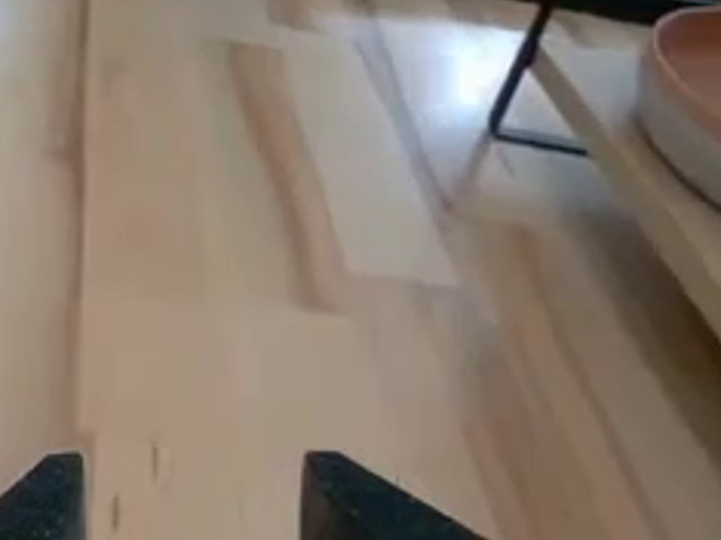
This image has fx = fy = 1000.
What's the depth of pixel (394, 219) in this frame (inches)? Answer: 15.2
Measure the straight-line distance from pixel (547, 381) to pixel (277, 167). In inches, please. Answer: 5.1
does pixel (547, 381) sit closer to the lens than pixel (277, 167) does
True or false? Answer: true
What's the distance from my viewpoint to pixel (599, 277) (inches)? Answer: 15.6
What distance is pixel (179, 151) from the camera at (inches)? Answer: 14.8
I'd like the distance from the camera to pixel (694, 366). In inches, please. Answer: 14.4
How distant is pixel (694, 366) from pixel (394, 219) (inches)? Answer: 4.4
